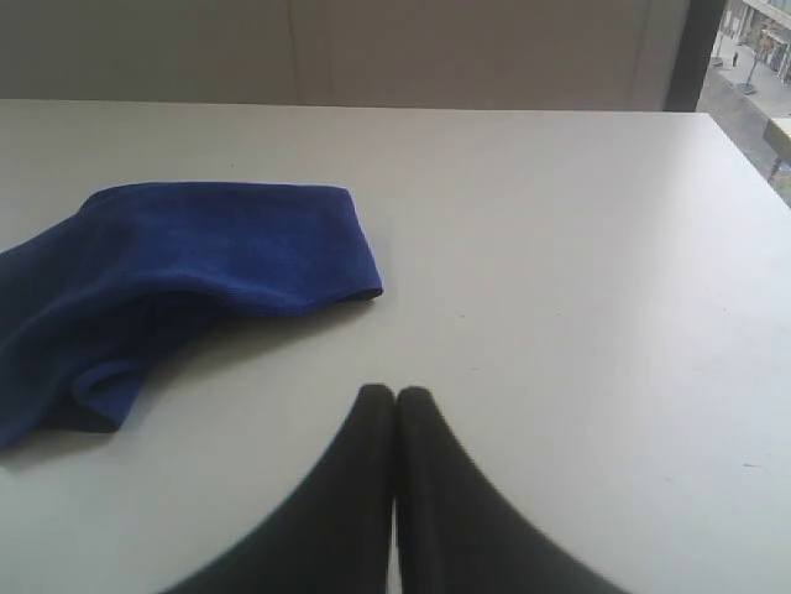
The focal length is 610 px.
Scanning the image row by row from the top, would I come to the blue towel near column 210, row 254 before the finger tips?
Yes.
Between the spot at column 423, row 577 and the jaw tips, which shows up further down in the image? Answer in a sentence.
The spot at column 423, row 577 is further down in the image.
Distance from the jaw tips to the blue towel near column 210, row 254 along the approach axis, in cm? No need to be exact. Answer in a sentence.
Only counting the approach direction, the blue towel near column 210, row 254 is forward of the fingertip plane by 26 cm.
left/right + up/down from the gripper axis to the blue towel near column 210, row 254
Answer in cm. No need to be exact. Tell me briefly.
Move 11 cm left and 5 cm down.
